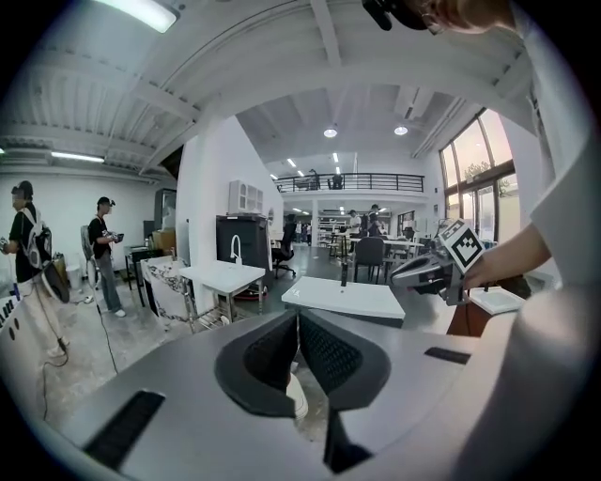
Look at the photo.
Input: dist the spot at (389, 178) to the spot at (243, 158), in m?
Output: 6.74
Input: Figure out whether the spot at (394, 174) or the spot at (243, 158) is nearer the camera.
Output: spot at (243, 158)
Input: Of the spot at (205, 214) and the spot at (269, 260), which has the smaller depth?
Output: spot at (205, 214)
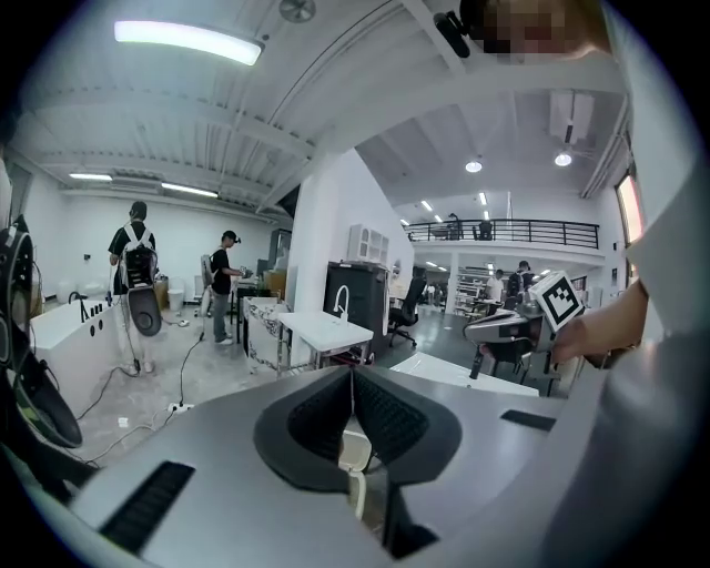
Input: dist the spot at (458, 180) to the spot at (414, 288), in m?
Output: 6.15
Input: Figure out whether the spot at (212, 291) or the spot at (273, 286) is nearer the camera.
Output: spot at (212, 291)
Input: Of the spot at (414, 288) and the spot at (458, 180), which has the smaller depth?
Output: spot at (414, 288)
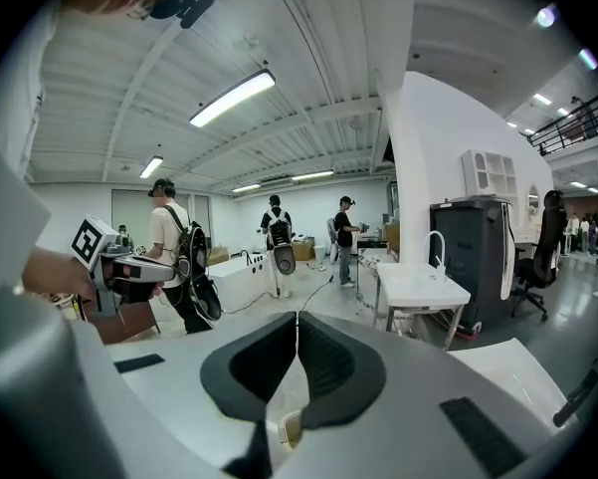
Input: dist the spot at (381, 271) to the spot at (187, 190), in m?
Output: 5.84
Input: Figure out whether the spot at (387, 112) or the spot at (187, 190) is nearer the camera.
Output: spot at (387, 112)
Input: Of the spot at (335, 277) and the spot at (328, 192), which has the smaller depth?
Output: spot at (335, 277)
